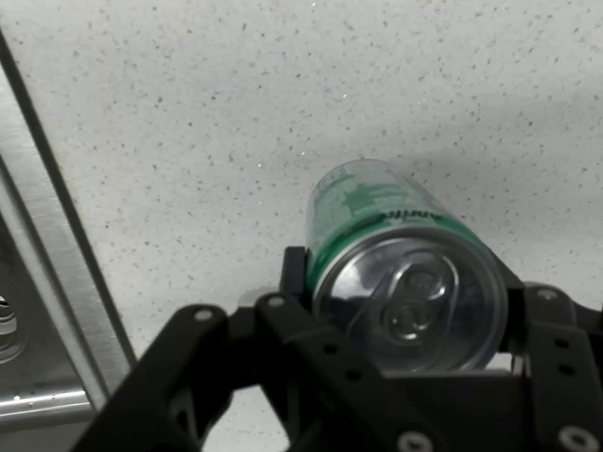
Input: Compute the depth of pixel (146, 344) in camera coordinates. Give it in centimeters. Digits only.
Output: 33.5
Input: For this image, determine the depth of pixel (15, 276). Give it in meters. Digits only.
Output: 0.314
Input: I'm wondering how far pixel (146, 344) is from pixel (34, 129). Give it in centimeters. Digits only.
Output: 16.3
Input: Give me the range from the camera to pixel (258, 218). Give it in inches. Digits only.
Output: 11.6
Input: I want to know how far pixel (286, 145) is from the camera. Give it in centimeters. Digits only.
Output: 27.5
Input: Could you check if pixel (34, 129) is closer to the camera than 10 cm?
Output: No
